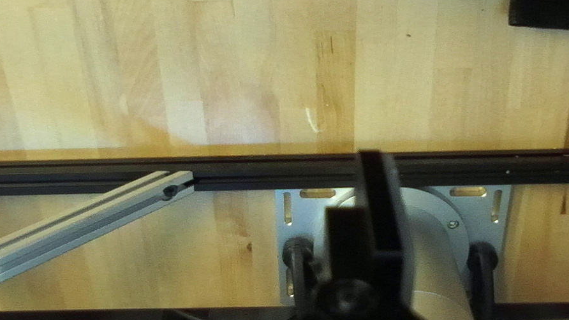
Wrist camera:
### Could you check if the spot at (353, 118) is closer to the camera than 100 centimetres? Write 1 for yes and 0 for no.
1

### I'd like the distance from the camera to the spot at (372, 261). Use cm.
11.0 centimetres

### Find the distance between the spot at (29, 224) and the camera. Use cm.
56.0 centimetres

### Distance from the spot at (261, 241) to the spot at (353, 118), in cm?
13.4 centimetres

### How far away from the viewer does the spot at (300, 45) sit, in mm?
481 millimetres

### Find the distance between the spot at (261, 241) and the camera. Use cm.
56.2 centimetres

